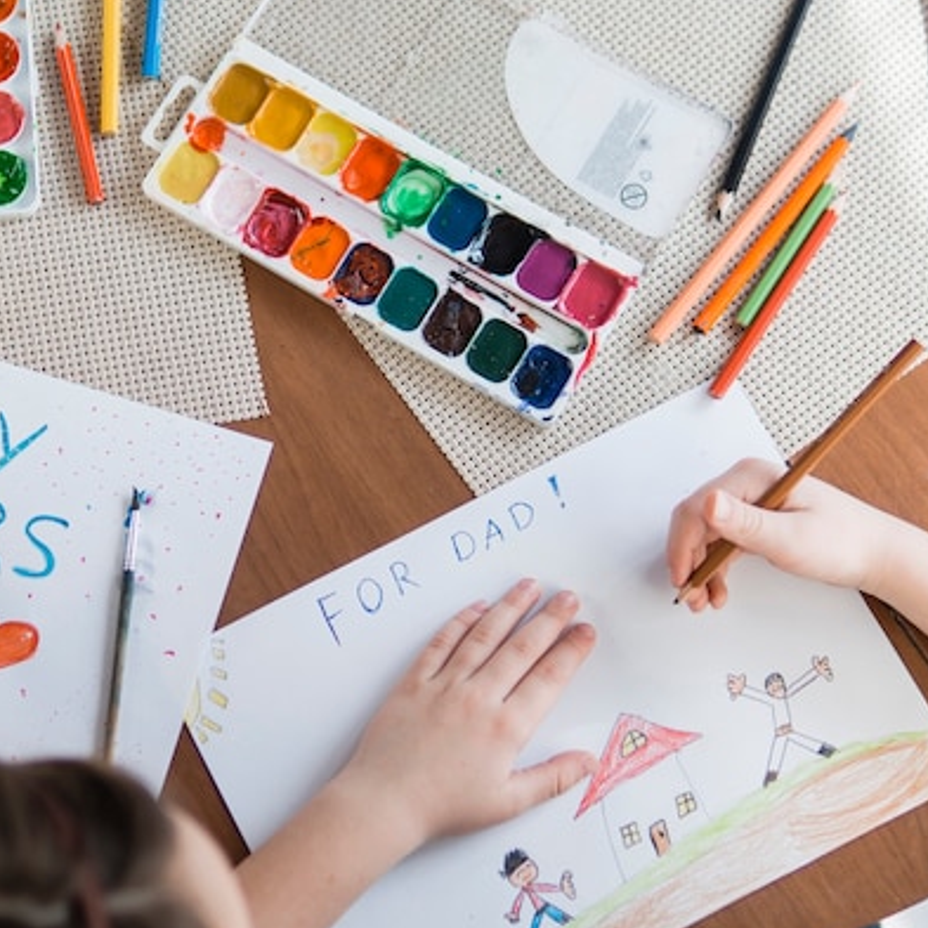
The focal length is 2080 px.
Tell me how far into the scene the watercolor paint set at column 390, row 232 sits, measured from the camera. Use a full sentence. The camera sees the watercolor paint set at column 390, row 232 at a depth of 951 millimeters.
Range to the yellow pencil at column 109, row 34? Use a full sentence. The z-distance from the camera to the yellow pencil at column 109, row 34 is 965 millimeters.
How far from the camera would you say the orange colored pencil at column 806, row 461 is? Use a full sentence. The distance from the camera to the orange colored pencil at column 806, row 461 comes out to 898 millimeters.
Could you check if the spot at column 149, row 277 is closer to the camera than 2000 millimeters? yes
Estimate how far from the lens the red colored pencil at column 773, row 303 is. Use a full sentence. From the viewpoint of this photo, the red colored pencil at column 773, row 303 is 949 millimeters away.
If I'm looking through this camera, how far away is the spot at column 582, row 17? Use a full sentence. Looking through the camera, the spot at column 582, row 17 is about 974 millimeters away.
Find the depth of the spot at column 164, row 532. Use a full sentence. The depth at the spot at column 164, row 532 is 944 millimeters.
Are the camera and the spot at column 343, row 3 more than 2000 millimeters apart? no
